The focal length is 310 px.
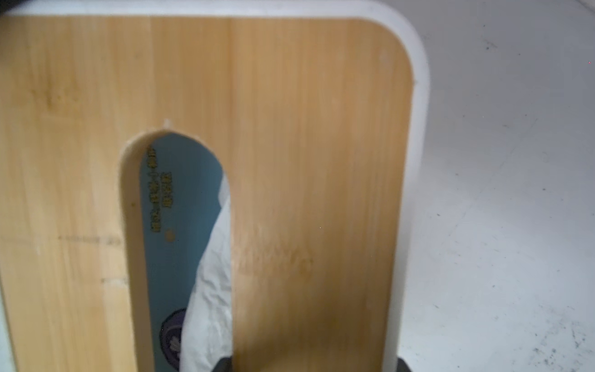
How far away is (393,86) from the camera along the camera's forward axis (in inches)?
2.70

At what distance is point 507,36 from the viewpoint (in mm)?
176

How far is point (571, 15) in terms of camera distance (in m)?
0.17

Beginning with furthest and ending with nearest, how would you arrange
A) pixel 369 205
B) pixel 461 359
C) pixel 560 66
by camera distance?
pixel 461 359 → pixel 560 66 → pixel 369 205

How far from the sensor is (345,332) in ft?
0.26

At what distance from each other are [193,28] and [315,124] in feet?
0.12

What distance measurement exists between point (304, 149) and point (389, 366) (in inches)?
2.26

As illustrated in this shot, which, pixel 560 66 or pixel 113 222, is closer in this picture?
pixel 113 222

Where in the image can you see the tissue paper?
(174, 222)

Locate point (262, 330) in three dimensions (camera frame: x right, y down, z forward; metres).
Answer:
(-0.009, 0.036, 0.080)

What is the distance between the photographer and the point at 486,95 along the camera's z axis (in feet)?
0.59

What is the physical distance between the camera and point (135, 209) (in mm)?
89

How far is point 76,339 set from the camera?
0.09m

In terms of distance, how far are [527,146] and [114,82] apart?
0.21 m

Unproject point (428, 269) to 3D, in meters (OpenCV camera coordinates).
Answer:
(0.086, 0.051, 0.195)

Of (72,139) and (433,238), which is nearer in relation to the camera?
(72,139)

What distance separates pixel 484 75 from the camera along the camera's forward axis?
0.18 meters

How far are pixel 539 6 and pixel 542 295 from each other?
16.4 cm
